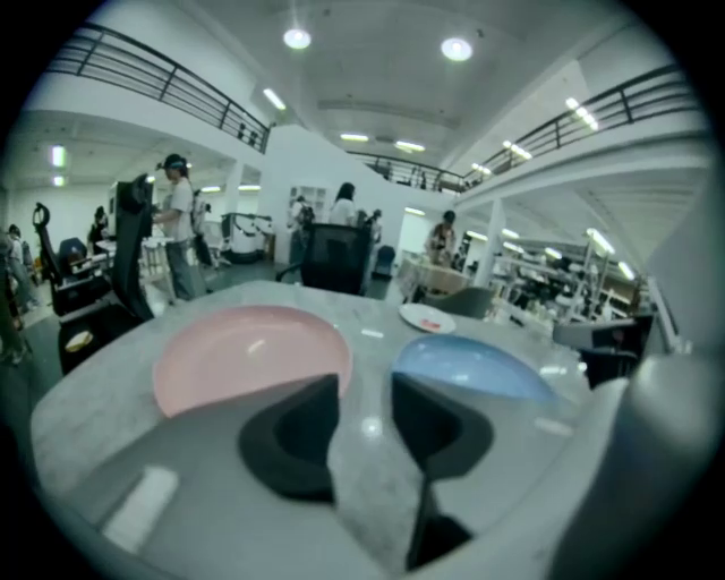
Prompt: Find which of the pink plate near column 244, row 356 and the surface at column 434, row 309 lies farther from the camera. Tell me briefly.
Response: The surface at column 434, row 309, I'd say.

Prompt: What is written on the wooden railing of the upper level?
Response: The railing is not wooden; it is made of dark bars, and no writing can be seen on it.

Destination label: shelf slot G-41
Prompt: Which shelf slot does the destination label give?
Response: The label gives shelf slot G-41.

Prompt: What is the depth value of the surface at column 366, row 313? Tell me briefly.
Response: Looks like 16.6 in.

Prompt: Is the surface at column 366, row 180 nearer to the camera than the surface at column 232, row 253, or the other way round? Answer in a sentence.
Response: It looks like the surface at column 232, row 253 is nearer.

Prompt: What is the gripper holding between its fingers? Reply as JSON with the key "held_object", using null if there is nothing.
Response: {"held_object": null}

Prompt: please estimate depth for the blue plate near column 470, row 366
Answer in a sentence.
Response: The blue plate near column 470, row 366 sits about 10.1 in away.

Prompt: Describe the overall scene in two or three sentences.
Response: A light-coloured table with plates on it stands in a large, bright indoor space with white walls and an upper level with railings. Several people are standing in the background among chairs and equipment. The view is a round fisheye image, with dark gripper fingers in the foreground.

